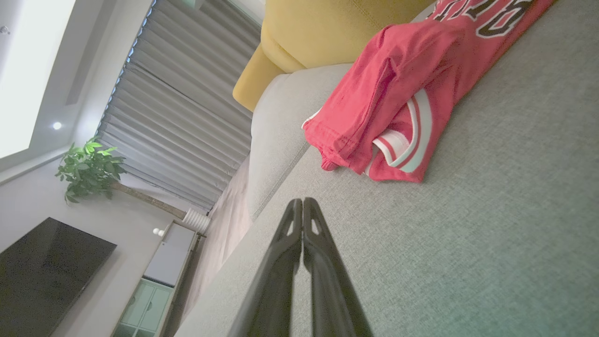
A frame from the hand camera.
Estimate the real-world distance between the point at (x=99, y=138) and the point at (x=208, y=255). Report lengths in metres.
About 2.66 m apart.
From this vantage point, how far off is the point at (x=400, y=134) in metres?
Maybe 0.19 m.
Check if the point at (x=82, y=167) is closer to camera than the point at (x=184, y=70). True or false?
True
How far back from the lens is the point at (x=103, y=30) in metres?
Around 2.72 m.
What's the z-distance of the point at (x=45, y=234) from the camera in metres?
About 2.13 m from the camera.
